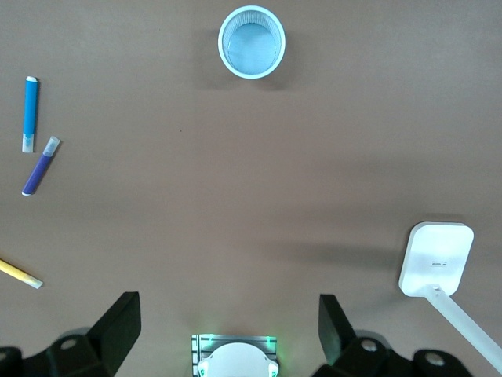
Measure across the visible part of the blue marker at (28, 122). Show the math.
Real span ≈ 13.3 cm
Edges: (26, 151), (32, 77)
Span in pixels = √((32 − 26)² + (151 − 77)²) = 74 px
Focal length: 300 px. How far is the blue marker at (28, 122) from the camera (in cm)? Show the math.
Distance = focal length × real span / span in pixels = 300 × 13.3 / 74 = 53.9 cm
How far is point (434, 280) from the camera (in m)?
0.621
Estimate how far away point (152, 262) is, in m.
0.633
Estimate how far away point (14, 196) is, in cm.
58.4
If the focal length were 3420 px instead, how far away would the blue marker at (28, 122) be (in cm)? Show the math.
Distance = focal length × real span / span in pixels = 3420 × 13.3 / 74 = 614.7 cm
